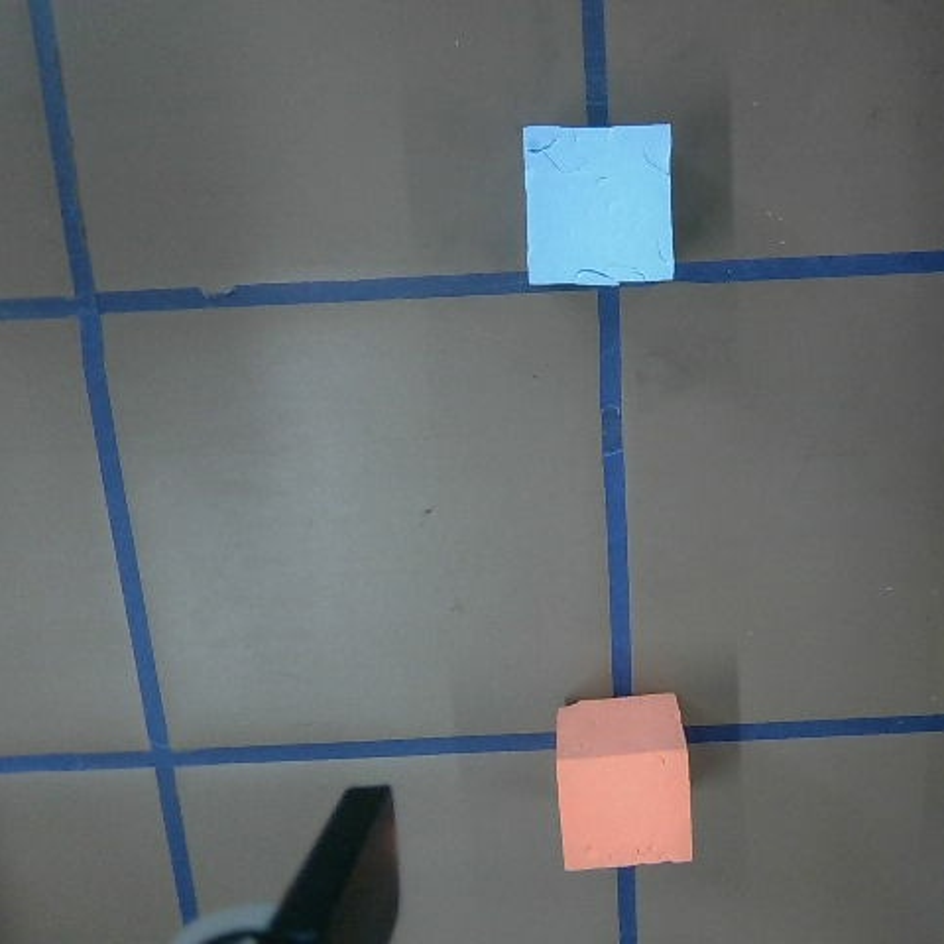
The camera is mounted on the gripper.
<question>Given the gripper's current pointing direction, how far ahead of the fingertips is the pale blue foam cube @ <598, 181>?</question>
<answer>~21.8 centimeters</answer>
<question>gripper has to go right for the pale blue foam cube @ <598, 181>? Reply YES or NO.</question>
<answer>NO</answer>
